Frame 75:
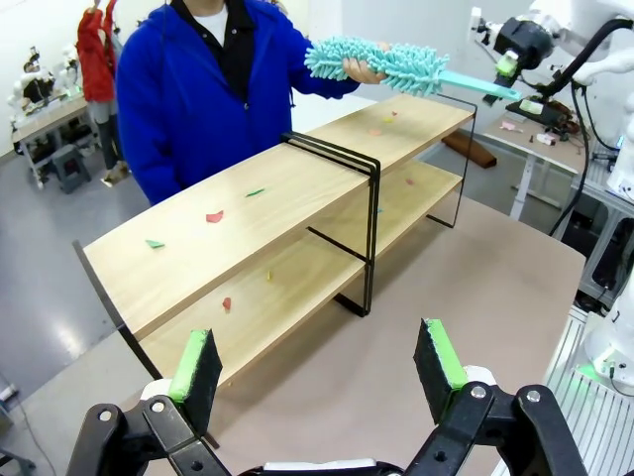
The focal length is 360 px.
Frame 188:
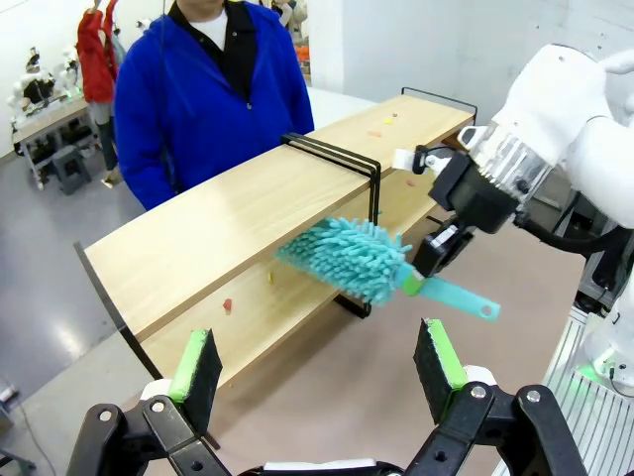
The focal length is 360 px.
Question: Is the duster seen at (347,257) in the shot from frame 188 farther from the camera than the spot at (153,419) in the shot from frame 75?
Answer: yes

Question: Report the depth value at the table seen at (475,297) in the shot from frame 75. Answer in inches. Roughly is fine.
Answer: 30 in

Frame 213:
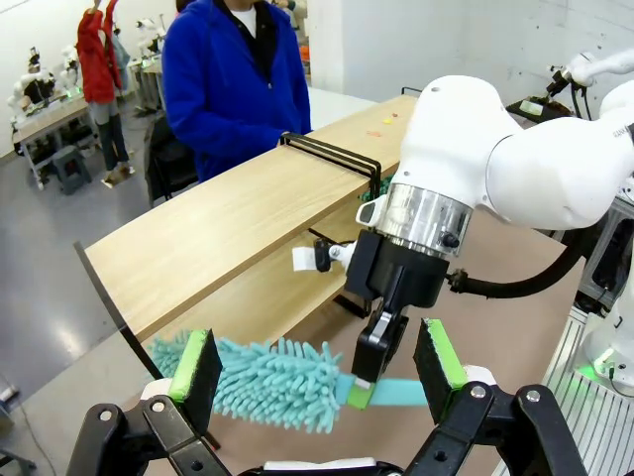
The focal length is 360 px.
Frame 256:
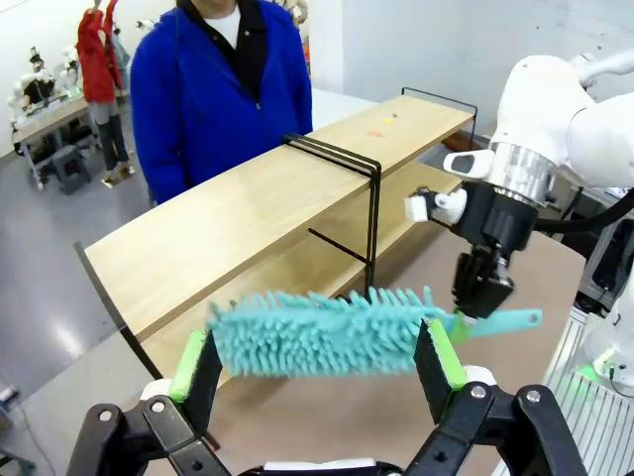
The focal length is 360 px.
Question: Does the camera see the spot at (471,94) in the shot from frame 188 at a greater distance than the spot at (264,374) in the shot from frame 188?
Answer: yes

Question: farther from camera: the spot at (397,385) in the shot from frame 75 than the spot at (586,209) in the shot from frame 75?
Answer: no

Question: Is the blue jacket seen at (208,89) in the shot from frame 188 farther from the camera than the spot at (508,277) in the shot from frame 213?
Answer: no

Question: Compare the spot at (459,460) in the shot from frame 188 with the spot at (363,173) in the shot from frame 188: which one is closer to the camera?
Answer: the spot at (459,460) in the shot from frame 188

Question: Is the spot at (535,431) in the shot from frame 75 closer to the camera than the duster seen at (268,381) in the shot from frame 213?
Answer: yes

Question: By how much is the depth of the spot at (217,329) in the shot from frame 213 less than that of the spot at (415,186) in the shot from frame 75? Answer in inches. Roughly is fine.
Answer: 11 in

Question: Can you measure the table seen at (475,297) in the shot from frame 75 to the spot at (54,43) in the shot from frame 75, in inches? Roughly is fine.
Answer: 186 in

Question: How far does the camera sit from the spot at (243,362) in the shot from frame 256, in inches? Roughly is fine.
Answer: 16 in

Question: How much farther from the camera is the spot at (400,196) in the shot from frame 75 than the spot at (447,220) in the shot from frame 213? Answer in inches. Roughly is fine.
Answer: 20 in

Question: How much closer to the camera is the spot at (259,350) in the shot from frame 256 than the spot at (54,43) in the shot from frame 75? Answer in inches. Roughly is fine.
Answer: 98 in

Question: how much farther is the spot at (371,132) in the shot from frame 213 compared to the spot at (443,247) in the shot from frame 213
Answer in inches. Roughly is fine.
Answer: 14 in

